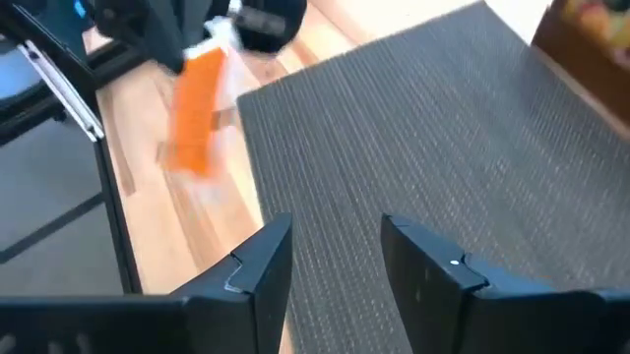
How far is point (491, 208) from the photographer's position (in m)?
0.30

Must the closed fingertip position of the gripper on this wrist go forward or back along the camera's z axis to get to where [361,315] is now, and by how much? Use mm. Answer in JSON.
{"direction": "forward", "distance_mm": 175}

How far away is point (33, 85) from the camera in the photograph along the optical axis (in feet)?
1.78

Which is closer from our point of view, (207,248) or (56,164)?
(207,248)

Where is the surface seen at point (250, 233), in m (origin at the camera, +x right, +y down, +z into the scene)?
(-0.067, 0.061, 0.345)

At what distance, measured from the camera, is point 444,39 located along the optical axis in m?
0.40

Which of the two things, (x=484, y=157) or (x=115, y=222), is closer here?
(x=484, y=157)

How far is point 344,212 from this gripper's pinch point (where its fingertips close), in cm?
22.3

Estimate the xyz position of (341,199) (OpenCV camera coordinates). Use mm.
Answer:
(30, 23, 338)

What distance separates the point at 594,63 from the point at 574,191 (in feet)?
0.43

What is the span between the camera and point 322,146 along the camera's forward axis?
0.37m

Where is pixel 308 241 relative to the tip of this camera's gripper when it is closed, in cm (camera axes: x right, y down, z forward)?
(-1.5, 4.7, 21.6)

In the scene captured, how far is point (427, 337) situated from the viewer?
76mm

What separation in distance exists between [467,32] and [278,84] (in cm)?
25.0

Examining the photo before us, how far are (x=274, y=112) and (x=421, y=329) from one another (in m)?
0.36

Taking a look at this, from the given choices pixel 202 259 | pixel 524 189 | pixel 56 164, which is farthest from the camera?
pixel 56 164

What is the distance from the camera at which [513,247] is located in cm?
28.0

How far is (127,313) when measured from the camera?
3.4cm

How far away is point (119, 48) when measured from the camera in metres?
0.53

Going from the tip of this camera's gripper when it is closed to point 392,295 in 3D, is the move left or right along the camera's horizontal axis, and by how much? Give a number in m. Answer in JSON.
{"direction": "right", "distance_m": 0.060}

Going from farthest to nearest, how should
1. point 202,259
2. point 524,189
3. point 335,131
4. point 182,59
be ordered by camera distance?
point 335,131 → point 202,259 → point 524,189 → point 182,59

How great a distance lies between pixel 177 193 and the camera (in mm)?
392

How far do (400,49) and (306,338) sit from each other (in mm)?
355

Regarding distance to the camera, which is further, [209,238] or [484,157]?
[209,238]

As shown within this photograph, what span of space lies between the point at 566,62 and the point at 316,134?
11.00 inches

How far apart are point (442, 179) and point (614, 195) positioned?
14.3cm

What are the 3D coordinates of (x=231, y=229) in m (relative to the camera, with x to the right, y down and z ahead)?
(-0.089, 0.058, 0.352)
